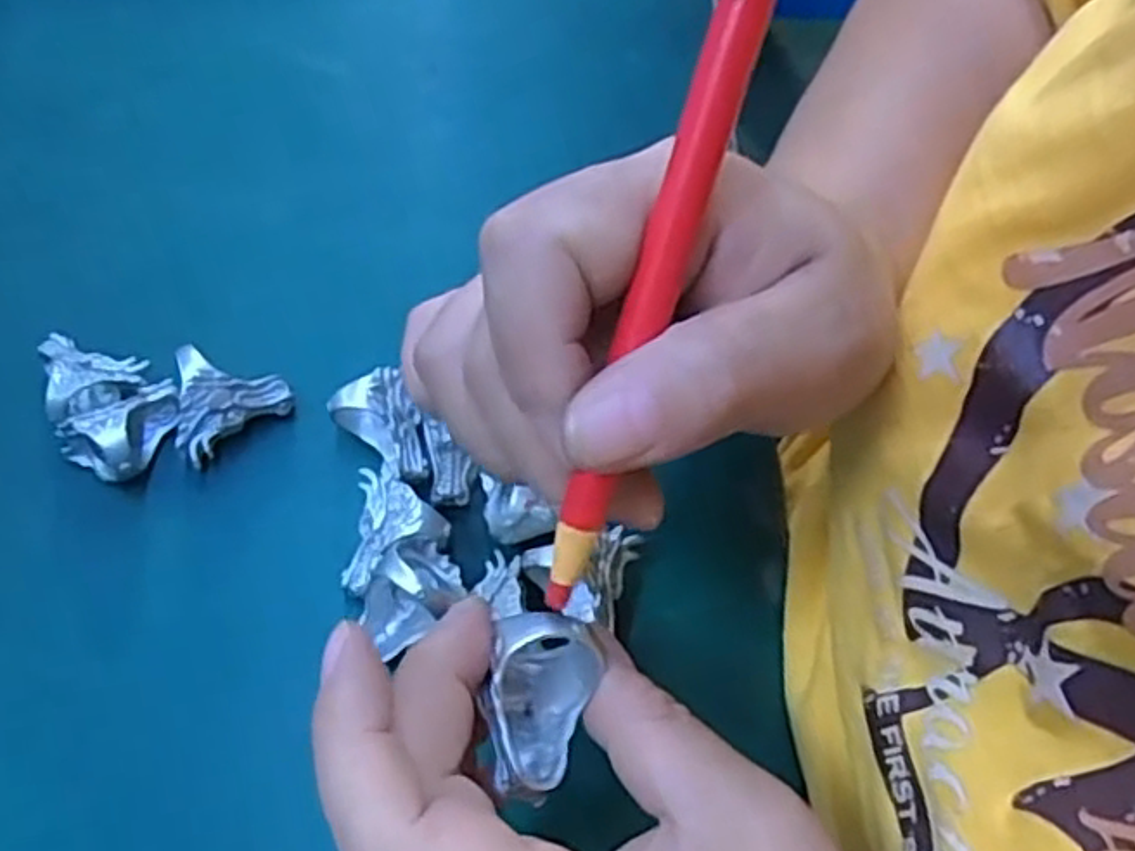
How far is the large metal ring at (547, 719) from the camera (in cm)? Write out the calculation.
Endpoints: (559, 612), (518, 801)
Real span ≈ 4.0 cm
Span in the image = sqrt((559 - 518)^2 + (801 - 612)^2) = 193 px
Focal length ≈ 980 px
Distance from the camera = focal length * real span / span in the image = 980 * 4.0 / 193 = 20.3 cm
